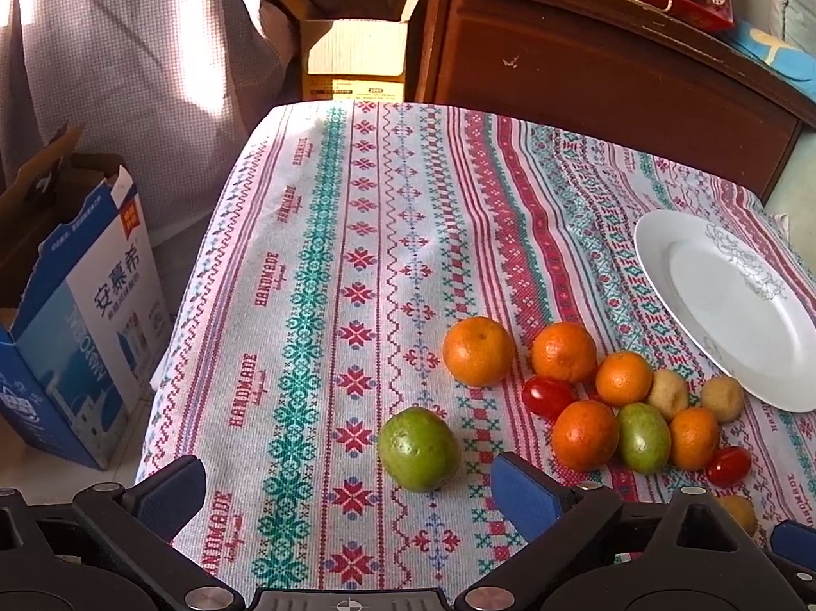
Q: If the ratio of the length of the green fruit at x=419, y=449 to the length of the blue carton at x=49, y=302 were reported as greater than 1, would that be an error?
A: Yes.
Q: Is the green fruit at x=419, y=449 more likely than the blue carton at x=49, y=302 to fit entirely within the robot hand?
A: Yes.
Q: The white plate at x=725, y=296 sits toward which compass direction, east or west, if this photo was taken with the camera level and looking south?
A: West.
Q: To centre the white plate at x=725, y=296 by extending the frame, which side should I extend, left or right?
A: Right.
